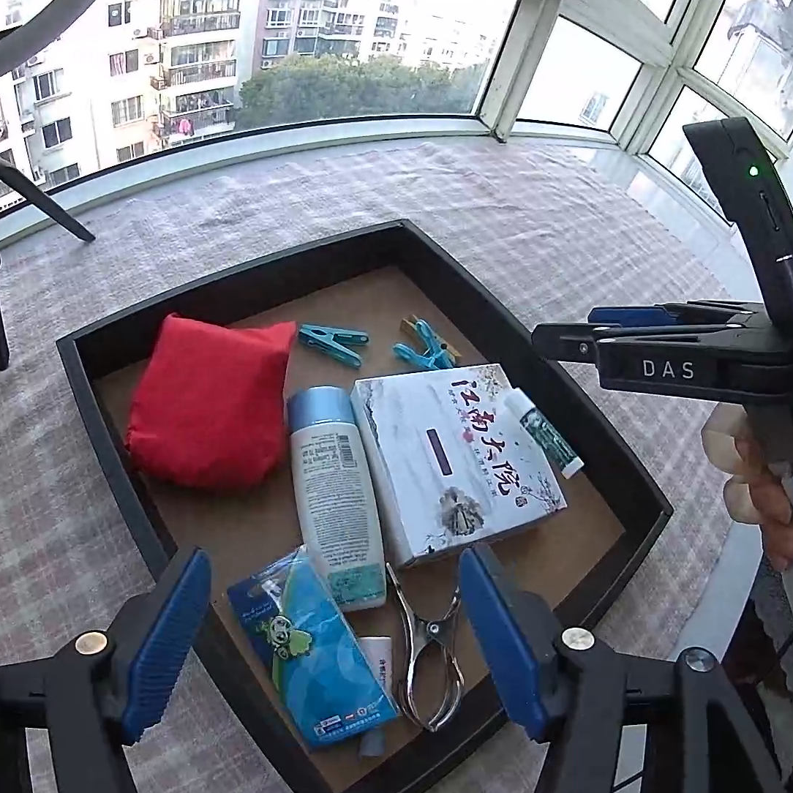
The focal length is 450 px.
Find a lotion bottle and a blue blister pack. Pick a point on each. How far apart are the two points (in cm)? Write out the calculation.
Lotion bottle: pixel (333, 495), depth ≈ 26.0 cm
Blue blister pack: pixel (315, 656), depth ≈ 22.2 cm
Difference in the image plane ≈ 8.5 cm
Depth difference = 26.0 - 22.2 = 3.8 cm
Total distance = √(difference in the image plane² + depth difference²) = √(8.5² + 3.8²) = 9.3 cm
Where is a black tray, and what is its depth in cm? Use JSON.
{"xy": [648, 502], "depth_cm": 28.4}
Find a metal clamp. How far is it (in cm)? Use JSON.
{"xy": [429, 649], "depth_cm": 24.2}
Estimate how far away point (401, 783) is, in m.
0.17
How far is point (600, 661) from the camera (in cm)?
6.4
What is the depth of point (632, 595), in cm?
28.5
